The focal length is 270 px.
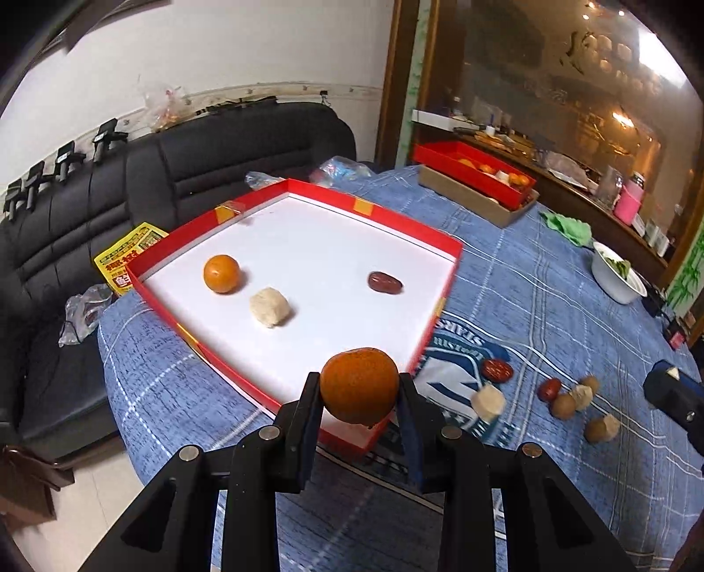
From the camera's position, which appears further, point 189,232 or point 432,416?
point 189,232

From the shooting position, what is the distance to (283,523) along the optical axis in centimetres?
11.2

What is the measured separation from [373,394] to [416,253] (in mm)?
241

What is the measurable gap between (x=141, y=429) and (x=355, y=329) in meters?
0.18

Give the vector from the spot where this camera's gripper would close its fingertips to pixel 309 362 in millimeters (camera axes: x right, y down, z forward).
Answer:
(-31, 1, 60)

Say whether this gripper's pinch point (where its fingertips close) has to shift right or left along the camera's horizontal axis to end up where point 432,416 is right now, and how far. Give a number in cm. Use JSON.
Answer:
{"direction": "right", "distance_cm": 2.8}

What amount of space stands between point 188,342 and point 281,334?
7.4 centimetres

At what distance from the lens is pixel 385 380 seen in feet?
0.34

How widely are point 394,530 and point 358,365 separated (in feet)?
0.35

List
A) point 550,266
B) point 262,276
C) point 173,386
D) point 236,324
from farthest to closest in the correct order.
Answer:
1. point 550,266
2. point 262,276
3. point 236,324
4. point 173,386

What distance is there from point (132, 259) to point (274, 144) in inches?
40.18

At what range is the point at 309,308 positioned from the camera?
226mm

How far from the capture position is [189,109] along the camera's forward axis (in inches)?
30.09

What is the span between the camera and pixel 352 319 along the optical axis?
224 mm

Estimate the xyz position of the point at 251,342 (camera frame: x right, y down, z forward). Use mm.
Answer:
(-78, 22, 194)

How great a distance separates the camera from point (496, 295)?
0.28 m

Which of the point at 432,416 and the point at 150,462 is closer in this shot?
the point at 432,416

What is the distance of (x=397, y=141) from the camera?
129.3 centimetres

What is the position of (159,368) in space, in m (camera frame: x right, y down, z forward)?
(-0.144, 0.041, 0.161)

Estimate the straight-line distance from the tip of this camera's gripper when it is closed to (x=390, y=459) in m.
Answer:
0.07

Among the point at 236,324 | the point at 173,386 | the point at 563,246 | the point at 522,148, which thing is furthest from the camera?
the point at 522,148

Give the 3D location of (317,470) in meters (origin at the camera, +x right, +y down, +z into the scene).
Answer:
(-0.022, 0.094, 0.142)

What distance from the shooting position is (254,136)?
2.920ft

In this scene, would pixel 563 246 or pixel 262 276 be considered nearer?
pixel 262 276

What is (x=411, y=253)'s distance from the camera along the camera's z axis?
307 mm

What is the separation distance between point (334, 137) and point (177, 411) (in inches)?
51.78

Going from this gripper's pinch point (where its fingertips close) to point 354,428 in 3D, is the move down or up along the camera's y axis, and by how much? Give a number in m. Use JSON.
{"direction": "down", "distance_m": 0.040}
